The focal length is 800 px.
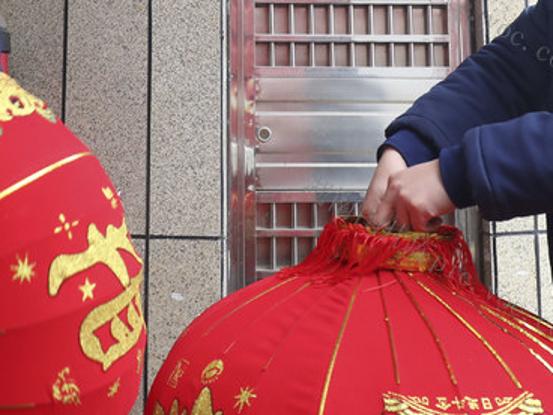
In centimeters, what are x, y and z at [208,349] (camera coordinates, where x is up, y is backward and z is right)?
(-21, -126, -11)

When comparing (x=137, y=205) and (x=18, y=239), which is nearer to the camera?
(x=18, y=239)

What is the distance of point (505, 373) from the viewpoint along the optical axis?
3.91 feet

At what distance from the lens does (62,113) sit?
10.7 ft

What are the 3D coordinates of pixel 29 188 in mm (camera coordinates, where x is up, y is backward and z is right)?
(21, -963, -305)

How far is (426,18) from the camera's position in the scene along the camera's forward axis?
3.37 metres

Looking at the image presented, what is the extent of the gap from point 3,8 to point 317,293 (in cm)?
263

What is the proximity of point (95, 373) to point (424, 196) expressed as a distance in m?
0.63

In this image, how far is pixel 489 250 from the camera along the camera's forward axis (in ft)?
11.1

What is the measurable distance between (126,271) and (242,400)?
25 centimetres

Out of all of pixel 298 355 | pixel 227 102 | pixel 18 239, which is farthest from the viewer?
pixel 227 102

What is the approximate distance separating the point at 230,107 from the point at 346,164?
1.67ft

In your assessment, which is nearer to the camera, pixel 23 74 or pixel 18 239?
pixel 18 239

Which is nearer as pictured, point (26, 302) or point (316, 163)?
point (26, 302)

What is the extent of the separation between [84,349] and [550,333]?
0.74m

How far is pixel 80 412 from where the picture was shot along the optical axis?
1.03m

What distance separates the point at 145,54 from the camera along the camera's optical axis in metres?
3.18

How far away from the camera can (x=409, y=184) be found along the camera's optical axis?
1.40 m

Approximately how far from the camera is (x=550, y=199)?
1.32m

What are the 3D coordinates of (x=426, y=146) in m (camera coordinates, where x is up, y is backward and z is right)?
(0.12, -1.66, 0.29)

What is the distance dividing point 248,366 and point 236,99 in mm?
2109

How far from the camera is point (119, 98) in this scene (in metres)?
3.22

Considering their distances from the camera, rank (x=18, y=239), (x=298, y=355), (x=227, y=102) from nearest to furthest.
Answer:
(x=18, y=239), (x=298, y=355), (x=227, y=102)
